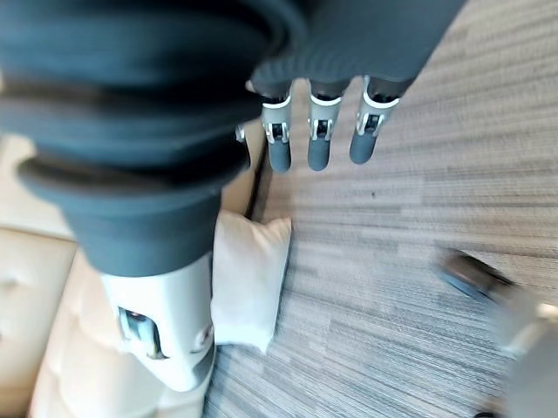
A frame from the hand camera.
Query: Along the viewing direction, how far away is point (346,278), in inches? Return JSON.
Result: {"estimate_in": 26.8}
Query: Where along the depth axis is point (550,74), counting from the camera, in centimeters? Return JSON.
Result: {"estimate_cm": 50.1}
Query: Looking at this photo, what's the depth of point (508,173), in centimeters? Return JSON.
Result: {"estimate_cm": 51.5}
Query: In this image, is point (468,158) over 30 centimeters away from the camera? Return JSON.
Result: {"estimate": true}
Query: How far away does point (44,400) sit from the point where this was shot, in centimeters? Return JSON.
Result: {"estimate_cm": 67.5}
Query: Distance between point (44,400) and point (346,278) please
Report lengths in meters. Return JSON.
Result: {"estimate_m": 0.807}
